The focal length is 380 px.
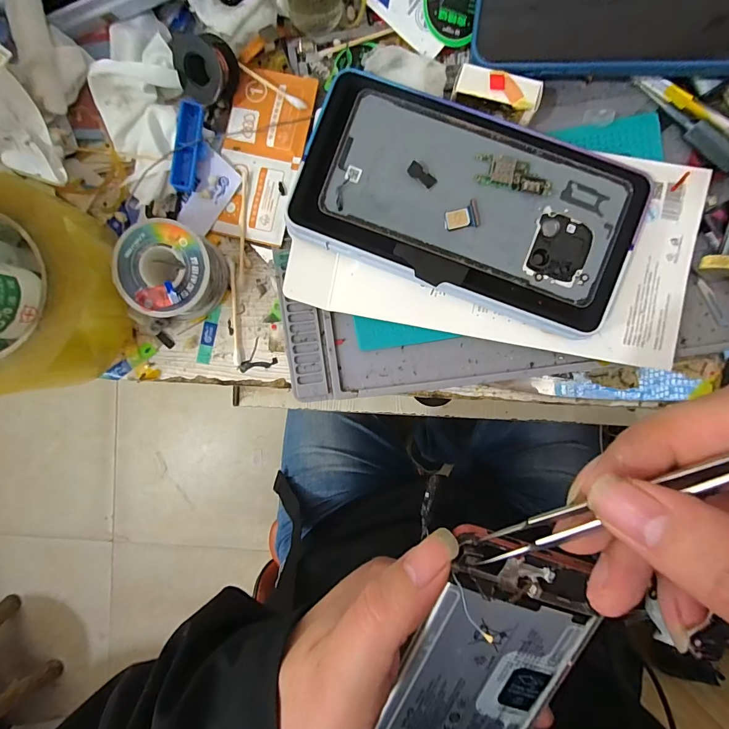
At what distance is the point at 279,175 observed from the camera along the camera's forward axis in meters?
0.23

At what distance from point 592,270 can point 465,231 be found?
74mm

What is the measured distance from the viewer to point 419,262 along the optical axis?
208 millimetres

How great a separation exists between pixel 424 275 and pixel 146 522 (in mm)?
1121

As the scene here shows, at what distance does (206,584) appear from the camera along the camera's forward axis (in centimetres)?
97.9

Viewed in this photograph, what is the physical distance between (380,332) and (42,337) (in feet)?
0.62

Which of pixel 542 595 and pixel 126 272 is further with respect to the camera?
pixel 126 272

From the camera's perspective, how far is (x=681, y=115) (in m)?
0.22

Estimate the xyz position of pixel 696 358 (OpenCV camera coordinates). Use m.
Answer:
(0.205, -0.004, 0.232)

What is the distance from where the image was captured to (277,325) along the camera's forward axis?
243 millimetres

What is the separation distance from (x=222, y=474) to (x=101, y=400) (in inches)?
16.63

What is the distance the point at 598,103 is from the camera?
8.90 inches

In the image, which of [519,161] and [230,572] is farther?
[230,572]

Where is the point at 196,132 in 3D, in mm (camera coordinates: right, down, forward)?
(-102, -141, 228)

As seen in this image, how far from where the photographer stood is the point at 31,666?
1.01 metres

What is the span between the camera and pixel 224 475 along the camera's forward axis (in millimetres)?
999

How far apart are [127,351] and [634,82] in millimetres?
356

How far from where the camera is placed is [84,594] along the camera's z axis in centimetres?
102.3

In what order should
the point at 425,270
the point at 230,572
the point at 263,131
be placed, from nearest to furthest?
the point at 425,270 < the point at 263,131 < the point at 230,572

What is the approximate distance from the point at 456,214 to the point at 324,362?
116mm

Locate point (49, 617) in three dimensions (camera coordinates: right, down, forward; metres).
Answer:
(-0.866, 0.696, 1.032)

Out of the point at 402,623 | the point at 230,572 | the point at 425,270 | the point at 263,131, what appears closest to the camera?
the point at 402,623

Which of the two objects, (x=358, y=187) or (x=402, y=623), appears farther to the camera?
(x=358, y=187)
